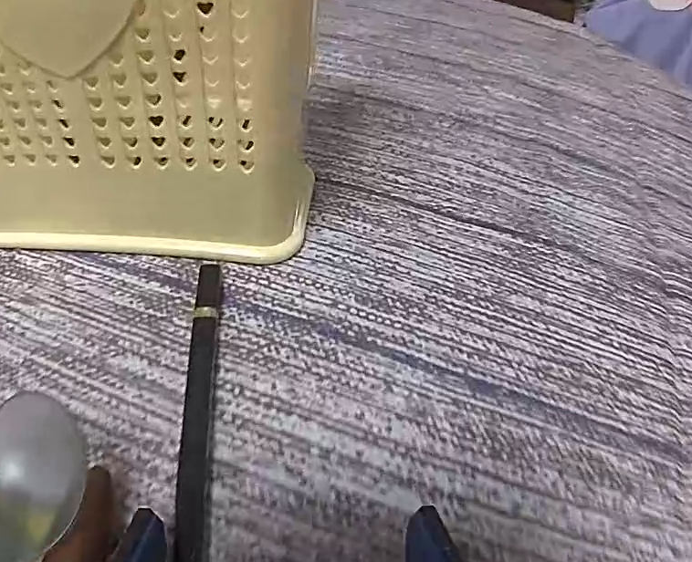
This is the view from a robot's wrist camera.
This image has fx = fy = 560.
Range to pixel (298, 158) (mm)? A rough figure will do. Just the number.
174
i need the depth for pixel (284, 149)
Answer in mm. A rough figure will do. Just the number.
164
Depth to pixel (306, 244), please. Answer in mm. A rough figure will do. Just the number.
198
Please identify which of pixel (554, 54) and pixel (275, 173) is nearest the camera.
pixel (275, 173)
